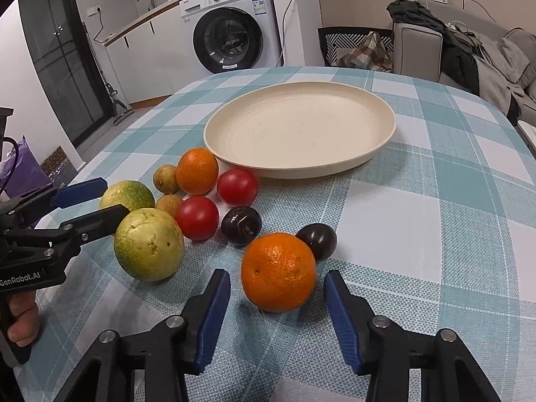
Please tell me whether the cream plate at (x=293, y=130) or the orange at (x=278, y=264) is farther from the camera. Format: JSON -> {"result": "cream plate"}
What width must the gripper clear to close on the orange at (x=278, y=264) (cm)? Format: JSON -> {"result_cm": 3.7}
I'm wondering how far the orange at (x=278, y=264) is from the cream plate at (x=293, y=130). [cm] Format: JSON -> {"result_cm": 18.0}
